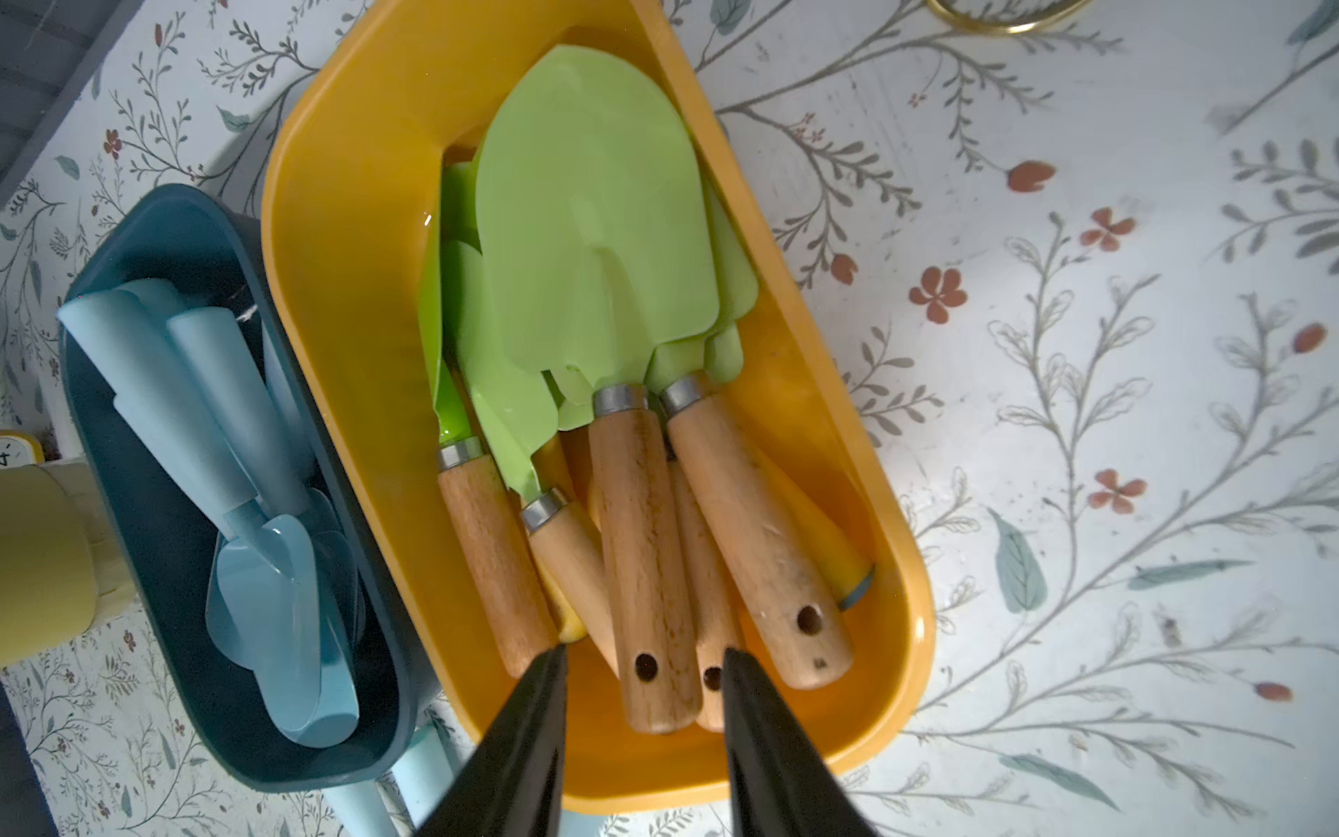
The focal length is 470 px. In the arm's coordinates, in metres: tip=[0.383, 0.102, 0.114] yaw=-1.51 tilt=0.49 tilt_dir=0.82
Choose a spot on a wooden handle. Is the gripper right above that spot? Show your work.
Wooden handle: pixel (644, 559)
Spot straight below the gripper: (702, 584)
Gap right in the image ~ -0.013 m
Gap up in the image ~ 0.010 m
Image right, in the arm's axes = (cos(yaw), sin(yaw)) = (cos(-1.51), sin(-1.51)) = (0.061, -0.998)
Image up, in the arm's axes = (-sin(yaw), cos(yaw)) = (0.998, 0.061)
Move = gap right * image right + gap up * image up = -0.013 * (0.061, -0.998) + 0.010 * (0.998, 0.061) = (0.009, 0.014) m
Goal = tip + move = (0.383, 0.102) + (0.009, 0.014) = (0.392, 0.116) m
Distance to move = sqrt(0.009**2 + 0.014**2) = 0.017 m
Lined up (within 0.02 m)? 0.017 < 0.02, so yes
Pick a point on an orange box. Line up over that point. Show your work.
Orange box: pixel (406, 94)
Spot straight below the gripper: (702, 584)
Gap right in the image ~ -0.114 m
Gap up in the image ~ 0.147 m
Image right, in the arm's axes = (cos(yaw), sin(yaw)) = (cos(-1.51), sin(-1.51)) = (0.061, -0.998)
Image up, in the arm's axes = (-sin(yaw), cos(yaw)) = (0.998, 0.061)
Move = gap right * image right + gap up * image up = -0.114 * (0.061, -0.998) + 0.147 * (0.998, 0.061) = (0.140, 0.123) m
Goal = tip + move = (0.383, 0.102) + (0.140, 0.123) = (0.523, 0.225) m
Distance to move = sqrt(0.140**2 + 0.123**2) = 0.186 m
Lined up before moving (within 0.02 m)? 0.186 >= 0.02, so no
